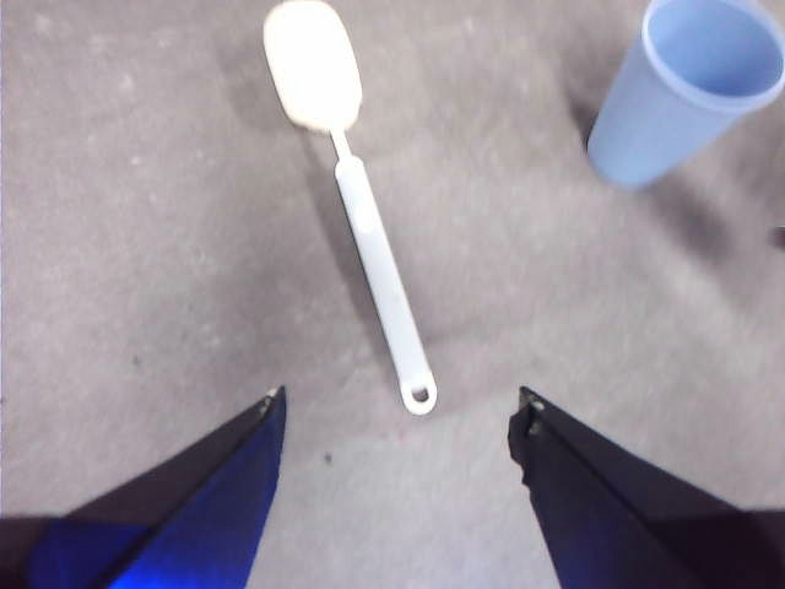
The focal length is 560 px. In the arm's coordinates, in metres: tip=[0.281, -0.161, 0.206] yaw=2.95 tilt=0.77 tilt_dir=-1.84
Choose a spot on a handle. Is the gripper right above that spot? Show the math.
Handle: at (415, 377)
Going straight down, the gripper lands at: (376, 482)
Gap right in the picture: about 0.022 m
Gap up in the picture: about 0.058 m
Picture right, in the arm's axes = (cos(yaw), sin(yaw)) = (cos(2.95), sin(2.95)) = (-0.982, 0.190)
Picture up, in the arm's axes = (-sin(yaw), cos(yaw)) = (-0.190, -0.982)
Move = gap right * picture right + gap up * picture up = 0.022 * (-0.982, 0.190) + 0.058 * (-0.190, -0.982) = (-0.033, -0.053) m
New position = tip + move = (0.281, -0.161) + (-0.033, -0.053) = (0.248, -0.214) m
Length of the move = sqrt((-0.033)^2 + (-0.053)^2) = 0.062 m
Lined up (within 0.02 m)? 0.062 >= 0.02, so no
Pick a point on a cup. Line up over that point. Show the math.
Cup: at (704, 64)
Going straight down, the gripper lands at: (376, 482)
Gap right in the picture: about 0.199 m
Gap up in the picture: about 0.241 m
Picture right, in the arm's axes = (cos(yaw), sin(yaw)) = (cos(2.95), sin(2.95)) = (-0.982, 0.190)
Picture up, in the arm's axes = (-sin(yaw), cos(yaw)) = (-0.190, -0.982)
Move = gap right * picture right + gap up * picture up = 0.199 * (-0.982, 0.190) + 0.241 * (-0.190, -0.982) = (-0.241, -0.199) m
New position = tip + move = (0.281, -0.161) + (-0.241, -0.199) = (0.040, -0.360) m
Length of the move = sqrt((-0.241)^2 + (-0.199)^2) = 0.313 m
Already lined up (within 0.02 m)? 0.313 >= 0.02, so no
